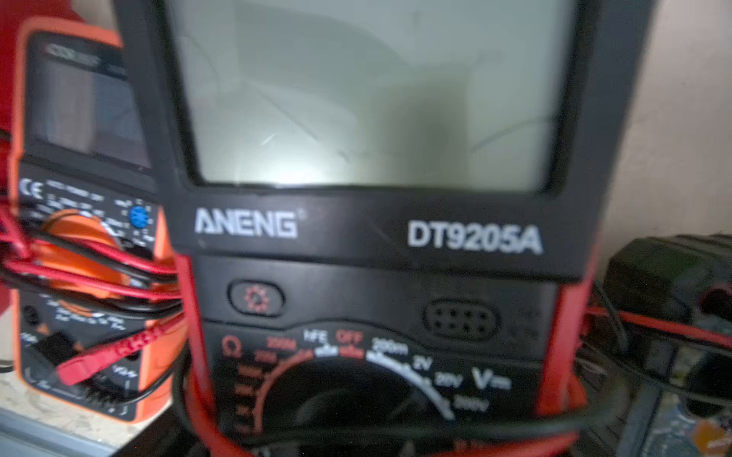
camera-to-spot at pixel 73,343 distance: 12.2 centimetres
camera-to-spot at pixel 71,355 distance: 11.8 centimetres
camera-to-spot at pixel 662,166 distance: 13.0 centimetres
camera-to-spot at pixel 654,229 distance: 13.3 centimetres
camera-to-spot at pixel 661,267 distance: 9.3 centimetres
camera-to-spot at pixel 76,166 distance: 10.9 centimetres
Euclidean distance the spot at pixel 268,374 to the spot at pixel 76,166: 12.3 centimetres
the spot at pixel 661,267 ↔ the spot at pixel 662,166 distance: 7.1 centimetres
